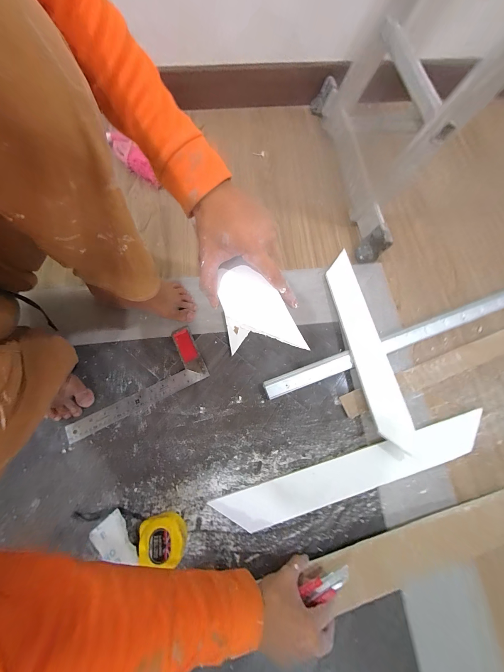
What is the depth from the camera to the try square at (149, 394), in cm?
51.0
